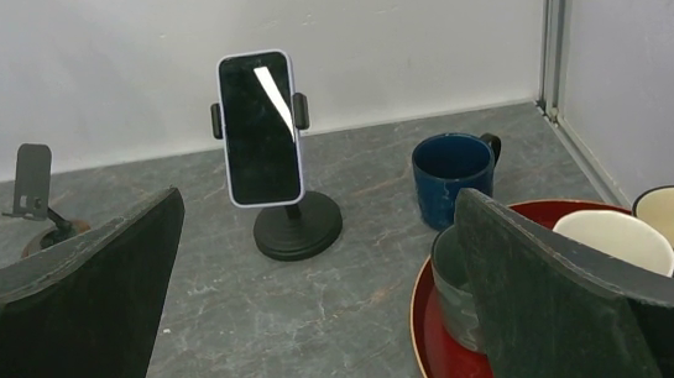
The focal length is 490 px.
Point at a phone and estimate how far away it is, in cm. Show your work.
Location: (255, 80)
Opposite edges: (252, 54), (268, 205)
Size in the image = sqrt((268 - 252)^2 + (205 - 54)^2) = 152 px
Physical size: about 14.6 cm
Depth = focal length * physical size / size in the image = 490 * 14.6 / 152 = 47.1 cm
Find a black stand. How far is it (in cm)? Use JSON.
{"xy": [291, 232], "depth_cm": 58.4}
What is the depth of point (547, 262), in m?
0.09
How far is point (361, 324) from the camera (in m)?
0.48
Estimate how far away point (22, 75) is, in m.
0.79
